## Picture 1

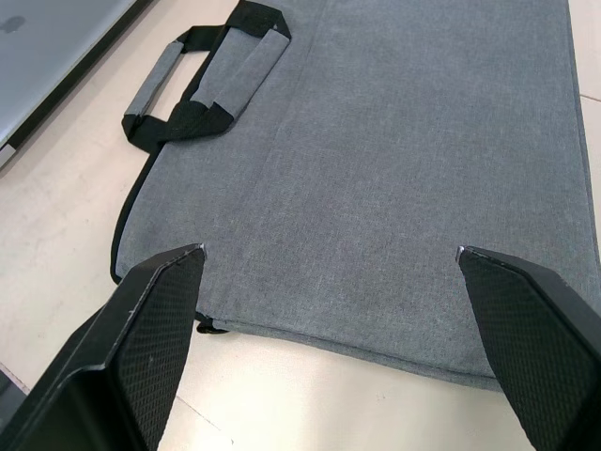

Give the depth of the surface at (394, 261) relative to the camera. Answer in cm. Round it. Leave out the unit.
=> 20
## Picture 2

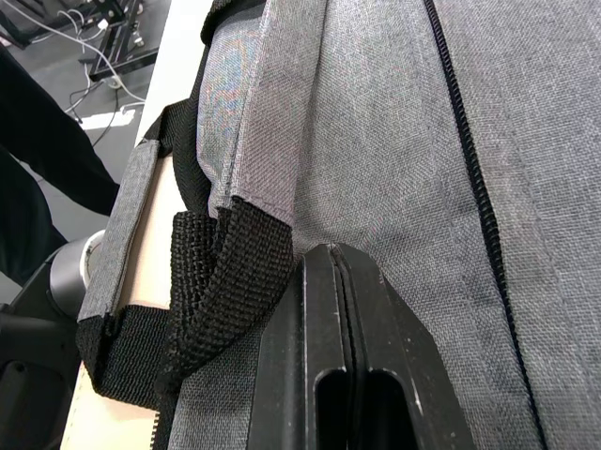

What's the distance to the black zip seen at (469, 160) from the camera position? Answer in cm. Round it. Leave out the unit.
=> 9
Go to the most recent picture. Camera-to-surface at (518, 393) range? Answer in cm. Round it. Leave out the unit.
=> 7
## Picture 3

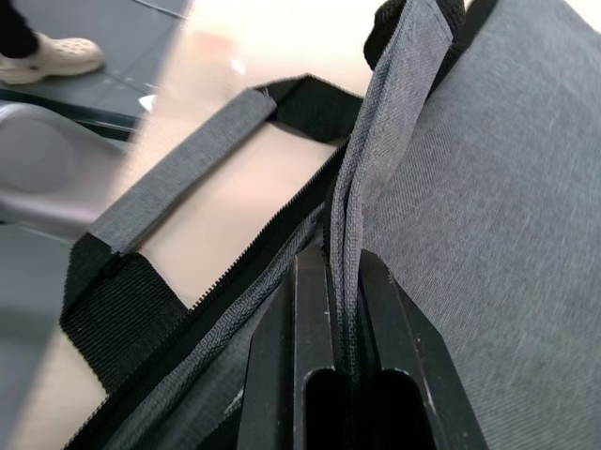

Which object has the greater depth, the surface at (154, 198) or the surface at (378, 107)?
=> surface at (154, 198)
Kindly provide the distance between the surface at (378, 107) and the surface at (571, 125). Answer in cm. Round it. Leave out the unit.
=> 10
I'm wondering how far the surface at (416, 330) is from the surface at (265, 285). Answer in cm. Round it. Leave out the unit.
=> 5
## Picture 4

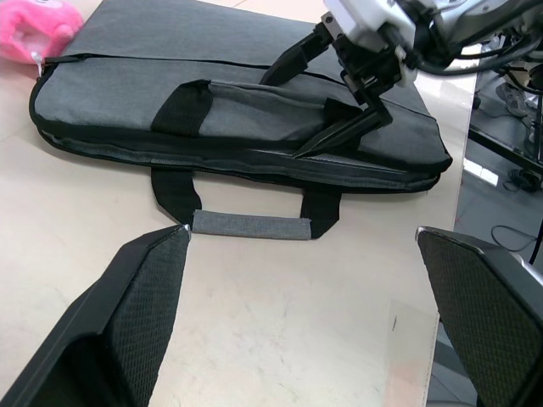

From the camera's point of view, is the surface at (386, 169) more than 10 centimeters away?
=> yes
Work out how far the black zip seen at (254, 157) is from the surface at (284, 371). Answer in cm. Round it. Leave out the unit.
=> 16
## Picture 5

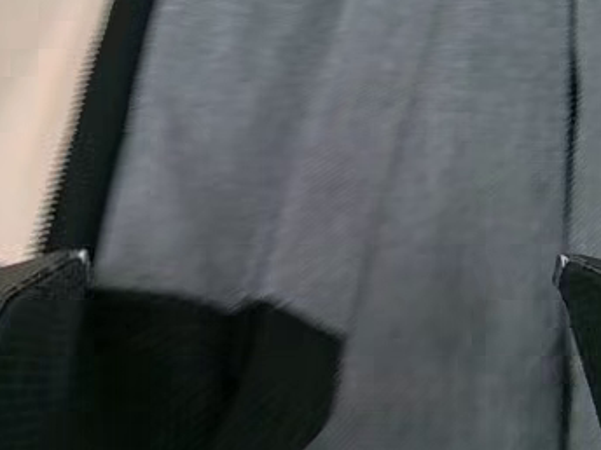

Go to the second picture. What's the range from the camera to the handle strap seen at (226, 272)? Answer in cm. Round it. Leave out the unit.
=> 8
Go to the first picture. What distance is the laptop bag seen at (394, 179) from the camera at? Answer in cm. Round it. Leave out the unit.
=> 23
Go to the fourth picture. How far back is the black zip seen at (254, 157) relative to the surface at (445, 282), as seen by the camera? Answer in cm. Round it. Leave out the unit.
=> 19
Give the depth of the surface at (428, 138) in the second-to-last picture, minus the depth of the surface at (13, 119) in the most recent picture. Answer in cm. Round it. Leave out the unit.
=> 18
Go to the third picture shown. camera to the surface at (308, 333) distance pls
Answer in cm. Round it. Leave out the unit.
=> 6
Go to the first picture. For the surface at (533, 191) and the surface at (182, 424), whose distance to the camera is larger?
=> surface at (533, 191)
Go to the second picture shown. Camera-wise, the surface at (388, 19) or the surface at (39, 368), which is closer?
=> surface at (388, 19)
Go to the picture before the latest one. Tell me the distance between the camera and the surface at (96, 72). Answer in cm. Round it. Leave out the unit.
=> 29
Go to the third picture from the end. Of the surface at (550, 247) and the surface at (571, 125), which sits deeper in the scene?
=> surface at (571, 125)
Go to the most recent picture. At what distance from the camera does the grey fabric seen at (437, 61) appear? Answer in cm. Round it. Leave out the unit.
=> 14
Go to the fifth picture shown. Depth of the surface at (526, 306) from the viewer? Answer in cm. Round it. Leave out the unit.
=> 12
